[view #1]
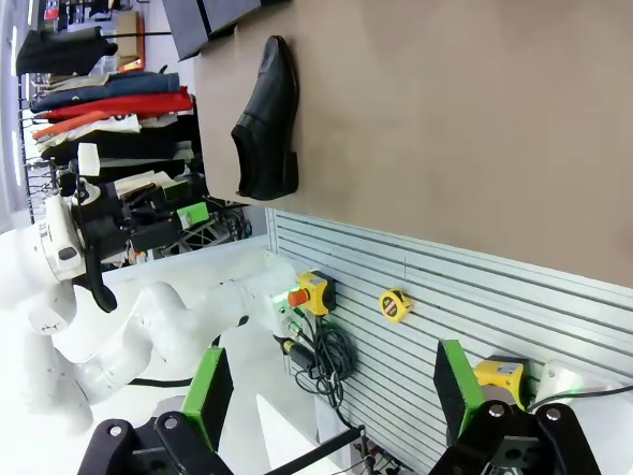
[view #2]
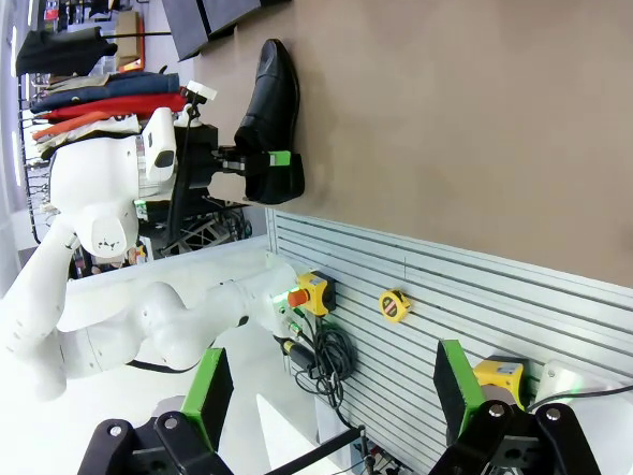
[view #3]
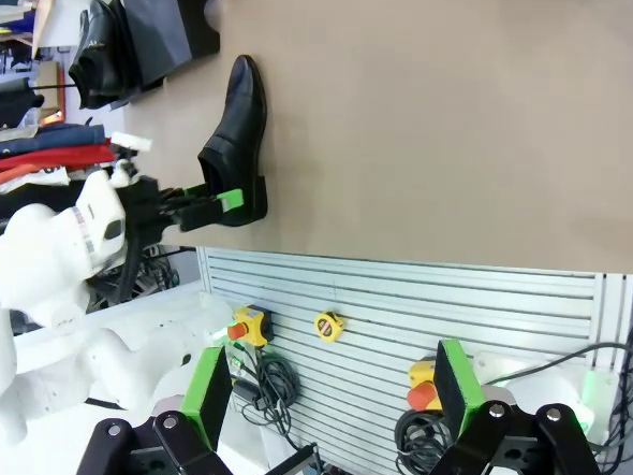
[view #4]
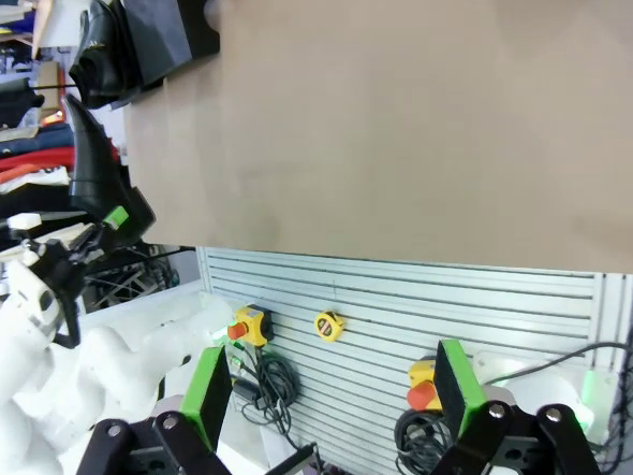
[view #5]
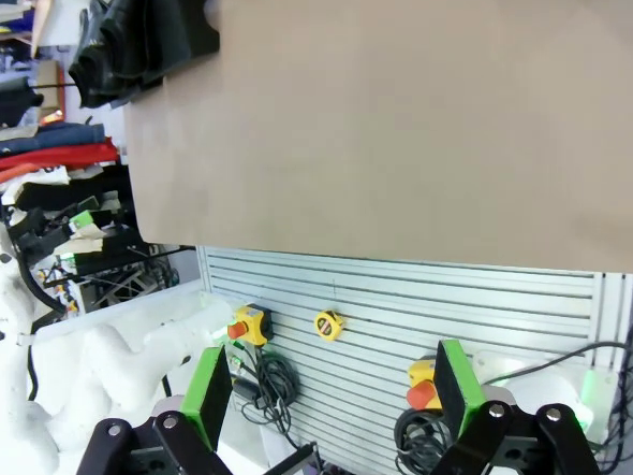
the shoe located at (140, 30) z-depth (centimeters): 62.1
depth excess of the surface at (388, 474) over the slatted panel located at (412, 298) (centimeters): 12.6
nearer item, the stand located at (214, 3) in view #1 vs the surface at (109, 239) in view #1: surface at (109, 239) in view #1
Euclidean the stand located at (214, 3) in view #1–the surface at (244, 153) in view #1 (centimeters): 32.0
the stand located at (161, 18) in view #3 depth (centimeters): 61.0
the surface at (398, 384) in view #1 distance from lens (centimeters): 78.1
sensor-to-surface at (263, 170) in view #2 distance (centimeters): 59.4
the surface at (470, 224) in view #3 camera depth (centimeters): 41.2
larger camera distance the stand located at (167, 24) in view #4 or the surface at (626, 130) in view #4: stand located at (167, 24) in view #4
